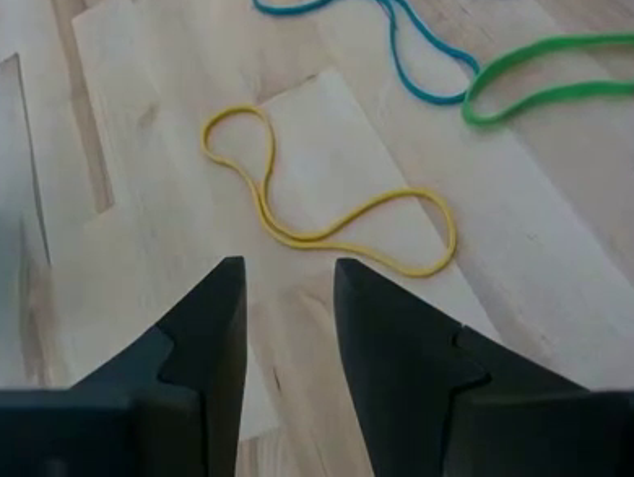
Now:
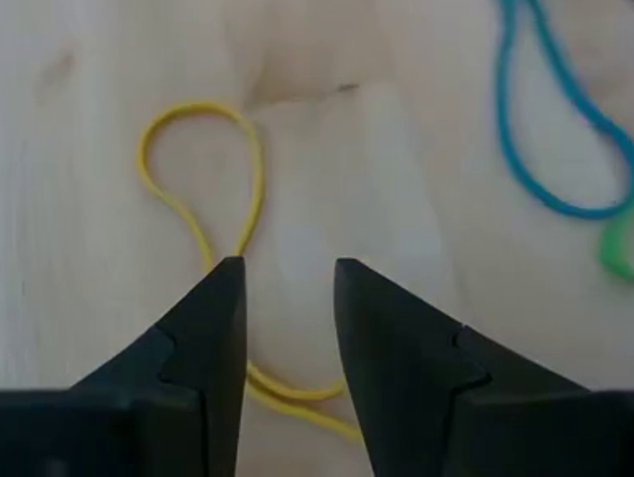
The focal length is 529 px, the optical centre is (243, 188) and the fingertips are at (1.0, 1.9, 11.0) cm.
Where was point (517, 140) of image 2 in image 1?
[410, 76]
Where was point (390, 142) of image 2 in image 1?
[340, 97]
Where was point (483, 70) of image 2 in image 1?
[382, 44]
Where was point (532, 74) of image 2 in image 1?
[410, 39]
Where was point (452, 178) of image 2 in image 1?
[378, 105]
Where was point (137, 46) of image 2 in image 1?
[190, 90]
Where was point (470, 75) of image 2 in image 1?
[376, 50]
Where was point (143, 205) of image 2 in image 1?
[208, 170]
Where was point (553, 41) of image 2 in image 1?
[419, 19]
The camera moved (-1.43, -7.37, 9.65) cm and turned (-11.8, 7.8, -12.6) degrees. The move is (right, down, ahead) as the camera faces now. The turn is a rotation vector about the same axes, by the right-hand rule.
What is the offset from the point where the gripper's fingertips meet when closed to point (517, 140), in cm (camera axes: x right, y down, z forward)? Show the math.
Match in image 1: (410, 76)
Lens distortion: small
With the camera's turn undone = (410, 76) rotated by (11.8, -7.8, 12.6) degrees = (374, -4)
Parallax in y = -4 − 140 = -144 px
Pixels from centre = -4 − 188 = -192 px
Depth = (focal length × move down − pixels from centre × move ahead) ÷ parallax = (529 × (-7.37) − (-192) × 9.65) ÷ (-144) = (-3898.73 − (-1852.8)) ÷ (-144) = -2045.93 ÷ (-144) = 14.2 cm
Right of the camera = (x − centre x) × depth ÷ focal length = (517 − 243) × 14.2 ÷ 529 = 7.4 cm
Down from the camera = (y − centre y) × depth ÷ focal length = (140 − 188) × 14.2 ÷ 529 = -1.3 cm
From the fingertips = (right, down, depth) − fingertips = (7.4, -1.3, 14.2) − (1.0, 1.9, 11.0) = (6.4, -3.2, 3.2) cm
If I closed now, would that point be between the fingertips? no
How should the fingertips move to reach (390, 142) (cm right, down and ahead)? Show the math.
Match in image 1: (340, 97)
Lens distortion: small
With the camera's turn undone = (340, 97) rotated by (11.8, -7.8, 12.6) degrees = (301, -1)
Parallax in y = -1 − 142 = -143 px
Pixels from centre = -1 − 188 = -189 px
Depth = (focal length × move down − pixels from centre × move ahead) ÷ parallax = (529 × (-7.37) − (-189) × 9.65) ÷ (-143) = (-3898.73 − (-1823.85)) ÷ (-143) = -2074.88 ÷ (-143) = 14.5 cm
Right of the camera = (x − centre x) × depth ÷ focal length = (390 − 243) × 14.5 ÷ 529 = 4.0 cm
Down from the camera = (y − centre y) × depth ÷ focal length = (142 − 188) × 14.5 ÷ 529 = -1.3 cm
From the fingertips = (right, down, depth) − fingertips = (4.0, -1.3, 14.5) − (1.0, 1.9, 11.0) = (3.0, -3.2, 3.5) cm
If I closed now, would that point be between the fingertips? no
